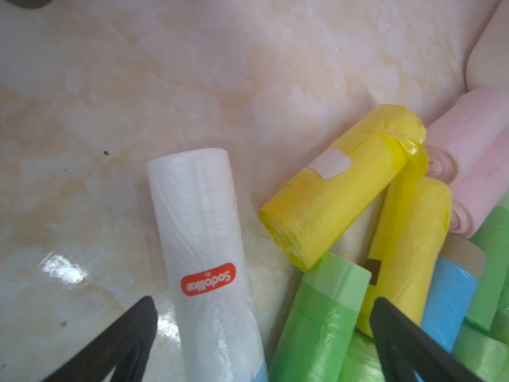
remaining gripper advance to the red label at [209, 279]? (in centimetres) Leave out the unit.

1.6

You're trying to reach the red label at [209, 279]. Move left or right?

left

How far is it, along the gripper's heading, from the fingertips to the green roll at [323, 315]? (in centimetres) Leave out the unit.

2.7

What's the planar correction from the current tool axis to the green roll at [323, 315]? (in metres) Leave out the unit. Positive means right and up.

[0.038, -0.045]

